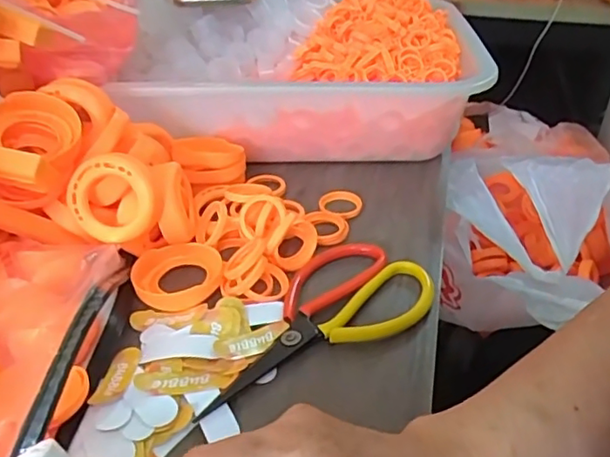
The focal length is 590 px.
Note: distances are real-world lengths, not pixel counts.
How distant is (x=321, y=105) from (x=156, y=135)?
0.135 metres

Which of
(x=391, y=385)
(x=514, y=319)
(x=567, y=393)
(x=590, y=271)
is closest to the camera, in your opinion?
(x=567, y=393)

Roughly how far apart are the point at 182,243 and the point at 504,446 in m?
0.266

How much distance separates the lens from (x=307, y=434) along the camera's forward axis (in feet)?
0.688

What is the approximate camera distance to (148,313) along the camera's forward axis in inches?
15.36

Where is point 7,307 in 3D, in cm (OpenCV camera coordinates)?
(-16.6, 4.4, 34.7)

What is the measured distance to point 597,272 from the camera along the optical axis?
2.538 feet

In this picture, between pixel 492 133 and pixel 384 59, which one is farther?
pixel 492 133

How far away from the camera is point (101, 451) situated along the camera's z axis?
0.300 meters

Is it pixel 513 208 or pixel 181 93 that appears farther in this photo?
pixel 513 208

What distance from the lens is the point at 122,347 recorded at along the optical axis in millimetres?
363

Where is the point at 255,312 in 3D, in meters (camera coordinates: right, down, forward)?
(-0.032, 0.054, 0.388)

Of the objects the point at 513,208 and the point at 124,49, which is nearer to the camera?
the point at 124,49

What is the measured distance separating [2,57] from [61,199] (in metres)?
0.098

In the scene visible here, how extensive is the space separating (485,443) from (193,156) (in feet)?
1.045

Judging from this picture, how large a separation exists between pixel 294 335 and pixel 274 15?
354 millimetres

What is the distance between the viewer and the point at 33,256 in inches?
15.11

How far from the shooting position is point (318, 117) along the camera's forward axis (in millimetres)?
500

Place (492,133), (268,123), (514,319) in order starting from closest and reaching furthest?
1. (268,123)
2. (514,319)
3. (492,133)

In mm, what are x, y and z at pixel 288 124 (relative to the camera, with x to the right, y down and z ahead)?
(-13, -89, 506)

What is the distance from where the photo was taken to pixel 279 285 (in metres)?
0.405

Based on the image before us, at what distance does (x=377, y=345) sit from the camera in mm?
360

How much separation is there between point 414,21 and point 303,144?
0.181m
